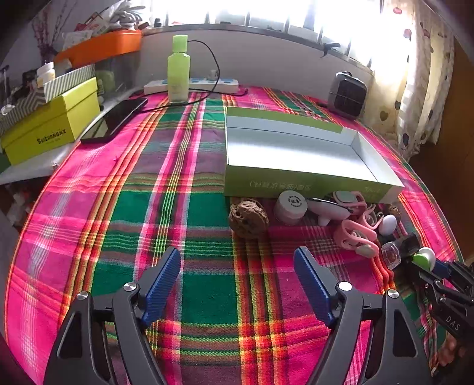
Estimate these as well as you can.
Checking the small white jar against the phone, the farther from the camera turns out to be the phone.
